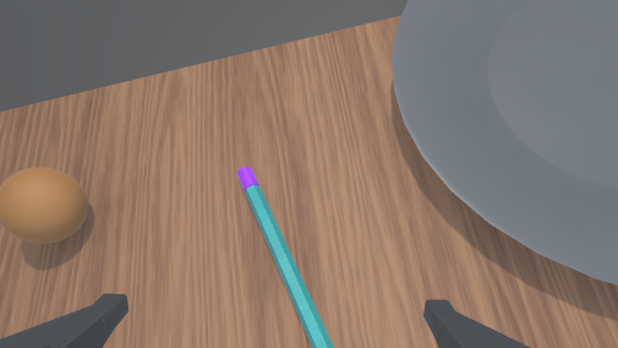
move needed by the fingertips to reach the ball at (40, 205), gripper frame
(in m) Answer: 0.126 meters left, 0.018 meters up, 0.068 meters forward.
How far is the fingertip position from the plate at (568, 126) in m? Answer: ~0.176 meters.
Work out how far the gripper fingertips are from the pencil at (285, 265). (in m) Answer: ~0.051 meters.
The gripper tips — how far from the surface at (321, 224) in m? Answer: ~0.073 meters.
